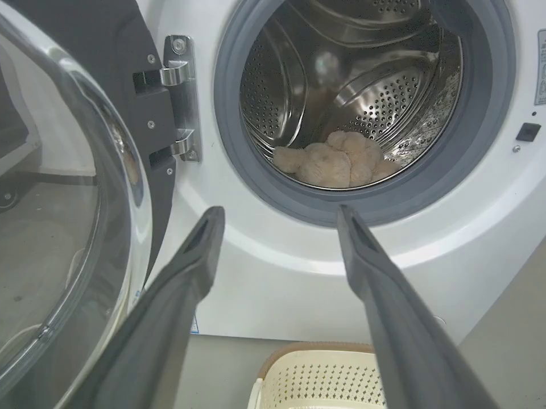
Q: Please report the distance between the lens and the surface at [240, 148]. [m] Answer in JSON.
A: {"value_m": 0.351}
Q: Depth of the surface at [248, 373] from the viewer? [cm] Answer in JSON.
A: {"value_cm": 53.8}
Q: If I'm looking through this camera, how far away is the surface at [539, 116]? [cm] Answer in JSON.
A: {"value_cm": 29.8}
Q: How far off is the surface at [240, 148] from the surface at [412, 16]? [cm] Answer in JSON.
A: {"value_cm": 52.0}
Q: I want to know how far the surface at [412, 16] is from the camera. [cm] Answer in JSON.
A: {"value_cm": 55.8}
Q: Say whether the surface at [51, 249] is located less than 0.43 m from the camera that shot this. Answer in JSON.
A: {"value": true}
